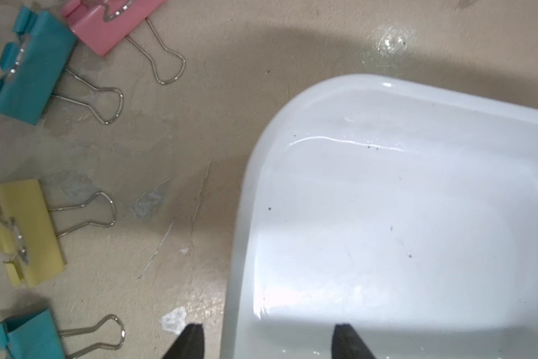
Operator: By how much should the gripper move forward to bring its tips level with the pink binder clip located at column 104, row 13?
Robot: 97 mm
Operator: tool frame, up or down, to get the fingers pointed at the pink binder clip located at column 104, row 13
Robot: up
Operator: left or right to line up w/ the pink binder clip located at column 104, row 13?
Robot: left
